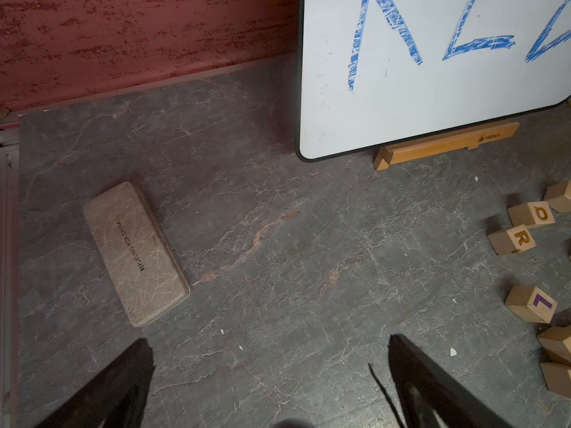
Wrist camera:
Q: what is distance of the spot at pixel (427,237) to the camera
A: Roughly 36 centimetres.
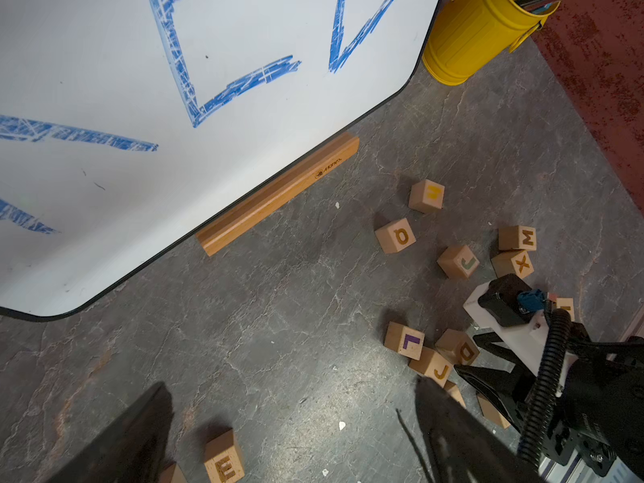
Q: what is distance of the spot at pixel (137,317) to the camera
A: Roughly 26 centimetres.
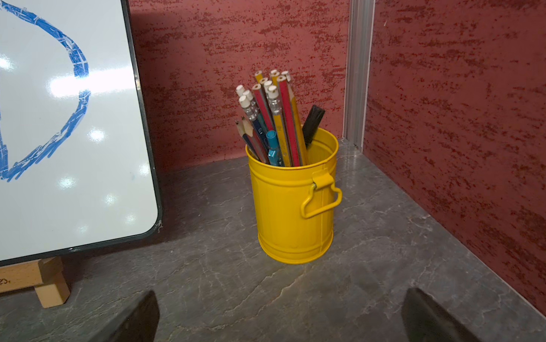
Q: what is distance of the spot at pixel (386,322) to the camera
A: Roughly 22 centimetres.
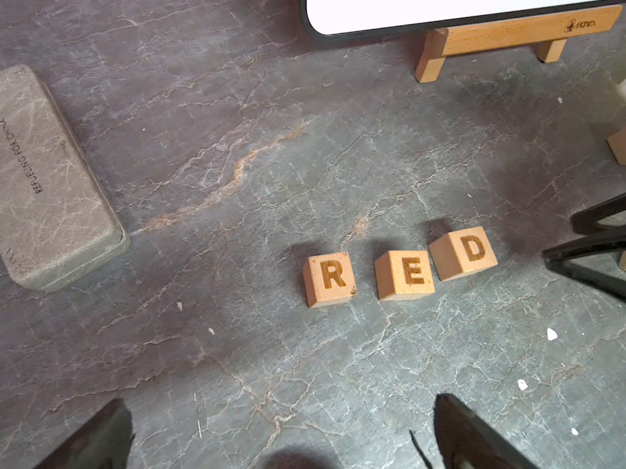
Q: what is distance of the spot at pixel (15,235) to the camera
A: Roughly 18 centimetres.
